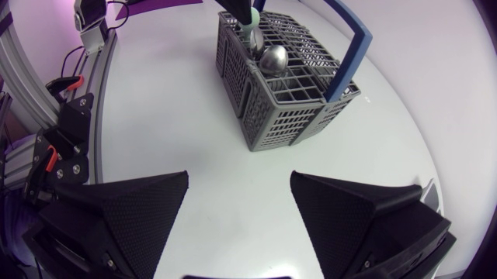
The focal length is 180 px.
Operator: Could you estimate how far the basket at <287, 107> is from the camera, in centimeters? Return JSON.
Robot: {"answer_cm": 16.7}
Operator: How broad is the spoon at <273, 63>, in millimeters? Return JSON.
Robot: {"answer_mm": 29}
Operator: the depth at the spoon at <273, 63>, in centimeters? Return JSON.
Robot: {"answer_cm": 17.0}
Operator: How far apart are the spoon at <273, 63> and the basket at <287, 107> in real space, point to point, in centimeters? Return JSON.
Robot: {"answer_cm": 4.8}
